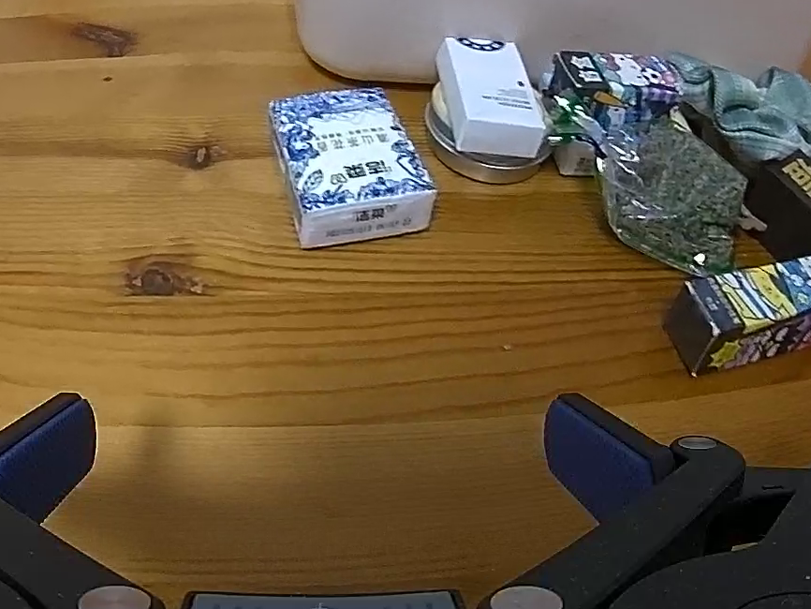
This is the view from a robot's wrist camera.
To reach the round tin at column 479, row 162, the blue-and-white tissue pack would have to move horizontally in the image, toward the right.
Along the image's vertical axis, the white box at column 493, row 96 is displaced from the long cartoon box at column 791, row 308 in this direction: up.
Left/right direction to push the blue-and-white tissue pack to the white box at column 493, row 96: right.
Taking the white box at column 493, row 96 as reference, the long cartoon box at column 791, row 308 appears on the right side in the photo.
